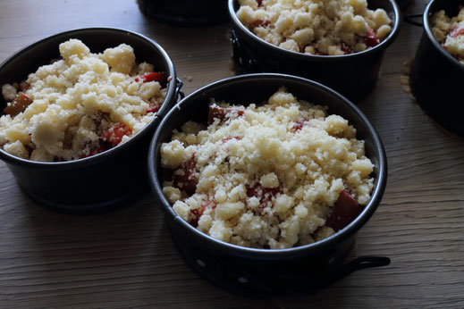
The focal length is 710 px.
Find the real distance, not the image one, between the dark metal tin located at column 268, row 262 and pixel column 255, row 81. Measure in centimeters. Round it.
Just about 12 cm.

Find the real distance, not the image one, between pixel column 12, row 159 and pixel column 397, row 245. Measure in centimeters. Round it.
Just about 22 cm.

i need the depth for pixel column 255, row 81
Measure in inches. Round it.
I'd say 16 in.

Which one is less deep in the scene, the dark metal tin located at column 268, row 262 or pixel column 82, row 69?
The dark metal tin located at column 268, row 262 is closer.

